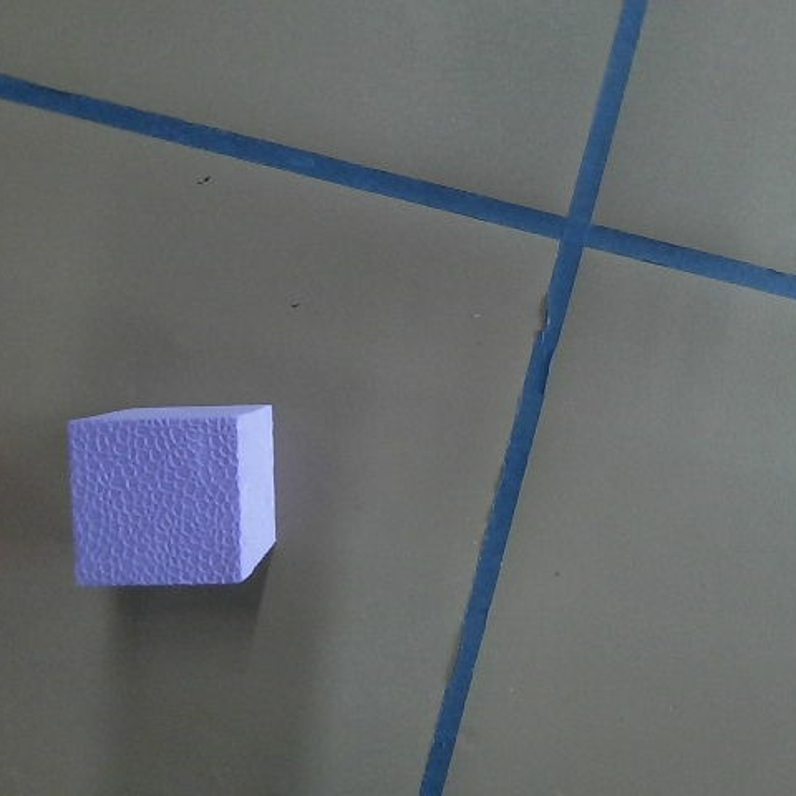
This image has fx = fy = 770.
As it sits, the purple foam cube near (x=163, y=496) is 2.4 inches tall.
